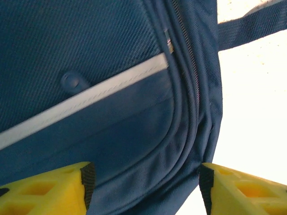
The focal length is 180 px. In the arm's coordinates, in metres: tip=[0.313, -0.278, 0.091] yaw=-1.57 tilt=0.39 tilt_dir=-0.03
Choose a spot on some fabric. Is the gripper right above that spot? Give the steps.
Fabric: pixel (146, 188)
Spot straight below the gripper: (145, 155)
Gap right in the image ~ 0.001 m
Gap up in the image ~ -0.024 m
Image right, in the arm's axes = (cos(yaw), sin(yaw)) = (cos(-1.57), sin(-1.57)) = (0.001, -1.000)
Image up, in the arm's axes = (-sin(yaw), cos(yaw)) = (1.000, 0.001)
Move = gap right * image right + gap up * image up = 0.001 * (0.001, -1.000) + (-0.024) * (1.000, 0.001) = (-0.024, -0.001) m
New position = tip + move = (0.313, -0.278) + (-0.024, -0.001) = (0.289, -0.279) m
Distance to move = sqrt((-0.024)**2 + (-0.001)**2) = 0.024 m
Lined up (within 0.02 m)? 0.024 >= 0.02, so no
